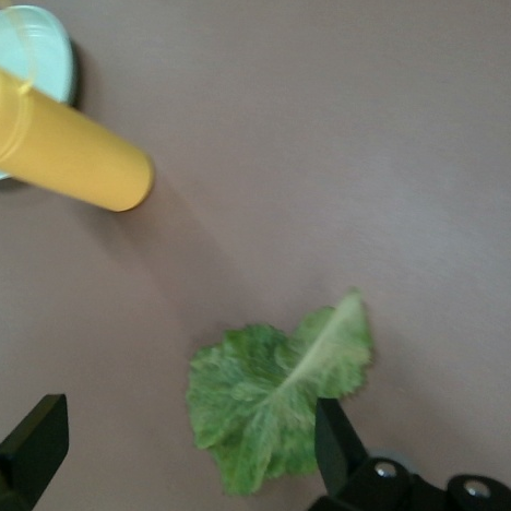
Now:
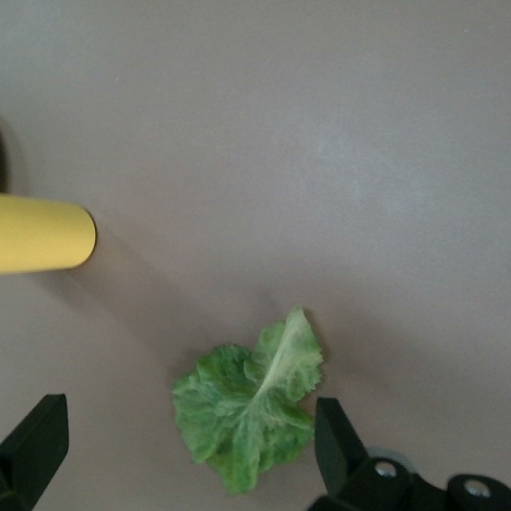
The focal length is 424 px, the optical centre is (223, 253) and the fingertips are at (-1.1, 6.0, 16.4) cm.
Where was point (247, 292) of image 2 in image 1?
[297, 270]
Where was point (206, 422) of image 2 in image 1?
[220, 404]
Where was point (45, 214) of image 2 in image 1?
[105, 140]
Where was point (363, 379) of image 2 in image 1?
[411, 396]
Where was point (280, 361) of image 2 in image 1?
[319, 350]
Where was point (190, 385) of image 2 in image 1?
[211, 359]
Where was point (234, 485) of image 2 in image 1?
[233, 483]
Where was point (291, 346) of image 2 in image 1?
[336, 334]
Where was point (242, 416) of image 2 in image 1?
[262, 405]
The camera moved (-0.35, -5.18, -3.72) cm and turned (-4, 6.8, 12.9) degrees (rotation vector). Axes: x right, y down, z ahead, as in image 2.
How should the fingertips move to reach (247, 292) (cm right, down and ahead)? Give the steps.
In image 1: (297, 270)
Lens distortion: small
Without the rotation = (297, 270) rotated by (4, -6.8, -12.9) degrees = (245, 229)
Parallax in y = 229 - 292 = -63 px
Pixels from centre = 229 - 253 = -24 px
Depth = (focal length * move down - pixels from centre * move ahead) / parallax = (424 * (-5.18) - (-24) * (-3.72)) / (-63) = (-2196.32 - 89.28) / (-63) = -2285.6 / (-63) = 36.3 cm
Right of the camera = (x - centre x) * depth / focal length = (247 - 223) * 36.3 / 424 = 2.1 cm
Down from the camera = (y - centre y) * depth / focal length = (292 - 253) * 36.3 / 424 = 3.3 cm
Offset = (right, down, depth) - fingertips = (2.1, 3.3, 36.3) - (-1.1, 6.0, 16.4) = (3.2, -2.7, 19.9) cm
Between the fingers? no
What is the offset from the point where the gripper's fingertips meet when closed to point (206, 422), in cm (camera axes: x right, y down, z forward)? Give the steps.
In image 1: (220, 404)
Lens distortion: small
Without the rotation = (220, 404) rotated by (4, -6.8, -12.9) degrees = (200, 375)
Parallax in y = 375 - 422 = -47 px
Pixels from centre = 375 - 253 = 122 px
Depth = (focal length * move down - pixels from centre * move ahead) / parallax = (424 * (-5.18) - 122 * (-3.72)) / (-47) = (-2196.32 - (-453.84)) / (-47) = -1742.48 / (-47) = 37.1 cm
Right of the camera = (x - centre x) * depth / focal length = (206 - 223) * 37.1 / 424 = -1.5 cm
Down from the camera = (y - centre y) * depth / focal length = (422 - 253) * 37.1 / 424 = 14.8 cm
Offset = (right, down, depth) - fingertips = (-1.5, 14.8, 37.1) - (-1.1, 6.0, 16.4) = (-0.4, 8.8, 20.7) cm
Between the fingers? no
